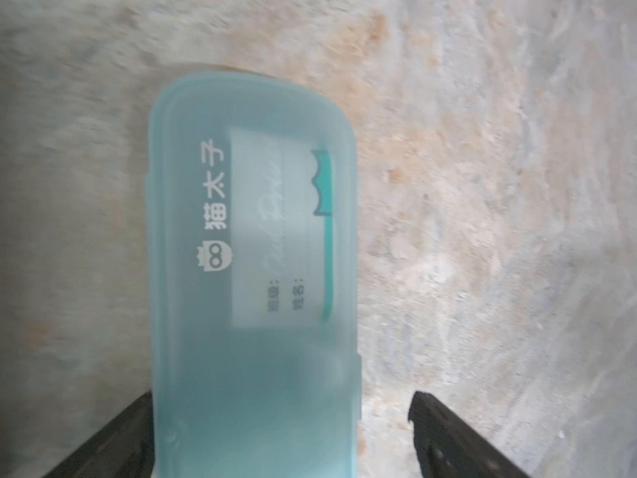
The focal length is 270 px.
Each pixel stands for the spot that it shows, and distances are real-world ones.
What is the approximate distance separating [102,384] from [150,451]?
2.7cm

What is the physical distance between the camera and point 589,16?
19.9cm

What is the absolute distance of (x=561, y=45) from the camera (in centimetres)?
18.8

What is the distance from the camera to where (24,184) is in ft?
0.234

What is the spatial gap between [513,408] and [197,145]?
22.3 centimetres

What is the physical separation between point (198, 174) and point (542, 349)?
0.744 feet

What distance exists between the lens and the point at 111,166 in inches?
3.22

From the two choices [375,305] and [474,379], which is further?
[474,379]

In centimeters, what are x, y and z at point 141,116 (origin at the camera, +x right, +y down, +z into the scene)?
(-6.0, -3.9, 8.6)

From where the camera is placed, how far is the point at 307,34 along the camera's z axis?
0.113 m

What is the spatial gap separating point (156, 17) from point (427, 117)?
0.122m

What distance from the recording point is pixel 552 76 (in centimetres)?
18.5

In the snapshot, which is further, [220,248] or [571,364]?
[571,364]

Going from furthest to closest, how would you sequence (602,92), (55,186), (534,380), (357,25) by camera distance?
(602,92)
(534,380)
(357,25)
(55,186)

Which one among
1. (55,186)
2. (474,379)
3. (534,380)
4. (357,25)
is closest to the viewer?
(55,186)

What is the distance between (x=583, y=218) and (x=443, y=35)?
15.5 centimetres

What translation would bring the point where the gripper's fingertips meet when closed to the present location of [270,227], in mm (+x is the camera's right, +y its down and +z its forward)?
(-7, -58, 2)

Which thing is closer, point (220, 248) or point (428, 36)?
point (220, 248)

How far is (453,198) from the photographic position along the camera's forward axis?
15.1 centimetres

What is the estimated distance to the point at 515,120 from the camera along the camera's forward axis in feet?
0.563

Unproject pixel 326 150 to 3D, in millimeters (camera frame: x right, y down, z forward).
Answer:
(2, -33, 109)

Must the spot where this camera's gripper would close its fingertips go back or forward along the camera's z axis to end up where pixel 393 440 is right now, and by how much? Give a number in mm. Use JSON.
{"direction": "forward", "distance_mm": 42}

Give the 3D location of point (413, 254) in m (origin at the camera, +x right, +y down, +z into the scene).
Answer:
(0.047, 0.008, 0.140)

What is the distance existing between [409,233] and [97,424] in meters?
0.145

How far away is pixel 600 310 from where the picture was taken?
0.709 feet

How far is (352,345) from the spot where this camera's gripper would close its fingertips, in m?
0.039

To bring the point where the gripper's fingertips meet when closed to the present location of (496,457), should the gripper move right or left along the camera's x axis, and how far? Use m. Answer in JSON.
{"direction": "right", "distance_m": 0.054}
